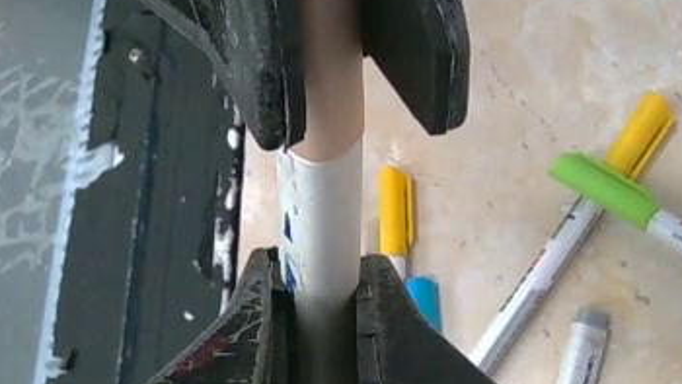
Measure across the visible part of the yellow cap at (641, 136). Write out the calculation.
Actual size ≈ 3.3 cm
Edges: (619, 172), (664, 100)
Size in pixels = sqrt((664 - 619)^2 + (172 - 100)^2) = 85 px
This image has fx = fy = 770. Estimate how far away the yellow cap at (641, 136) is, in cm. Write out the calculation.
Depth = focal length * actual size / size in pixels = 770 * 3.3 / 85 = 29.9 cm
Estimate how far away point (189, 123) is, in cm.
42.6
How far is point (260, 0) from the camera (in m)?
0.08
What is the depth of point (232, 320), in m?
0.11
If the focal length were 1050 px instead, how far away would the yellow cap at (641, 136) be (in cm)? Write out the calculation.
Depth = focal length * actual size / size in pixels = 1050 * 3.3 / 85 = 40.8 cm
